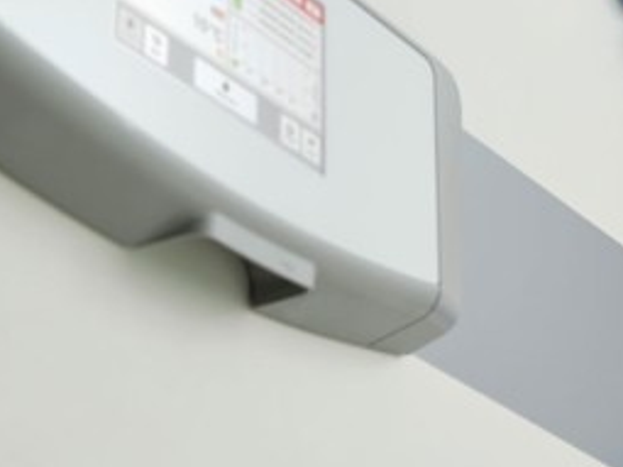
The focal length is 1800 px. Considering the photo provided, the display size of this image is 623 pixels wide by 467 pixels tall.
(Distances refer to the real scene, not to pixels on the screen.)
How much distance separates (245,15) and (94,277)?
0.48 ft

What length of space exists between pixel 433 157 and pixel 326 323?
126mm

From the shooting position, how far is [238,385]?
85cm

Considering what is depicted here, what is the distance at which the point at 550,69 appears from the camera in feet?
3.85

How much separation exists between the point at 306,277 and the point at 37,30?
0.19m

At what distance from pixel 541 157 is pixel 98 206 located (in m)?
0.43

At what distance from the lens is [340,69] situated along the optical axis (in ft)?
2.96

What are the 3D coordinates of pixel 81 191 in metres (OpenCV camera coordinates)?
(-0.09, -0.02, 0.76)

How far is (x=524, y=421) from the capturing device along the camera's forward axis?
106 cm

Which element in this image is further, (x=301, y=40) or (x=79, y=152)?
(x=301, y=40)

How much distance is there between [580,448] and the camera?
111 centimetres

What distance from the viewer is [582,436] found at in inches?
43.8

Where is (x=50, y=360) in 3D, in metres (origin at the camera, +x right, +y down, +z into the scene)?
(-0.11, 0.05, 0.76)

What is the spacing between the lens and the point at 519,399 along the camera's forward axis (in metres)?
1.06

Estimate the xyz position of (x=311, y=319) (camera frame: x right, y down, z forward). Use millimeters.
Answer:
(0, 42, 889)

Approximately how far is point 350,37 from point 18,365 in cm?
27

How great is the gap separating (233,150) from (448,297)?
19cm

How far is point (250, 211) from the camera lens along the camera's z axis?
31.9 inches

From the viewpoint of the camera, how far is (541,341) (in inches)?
43.0
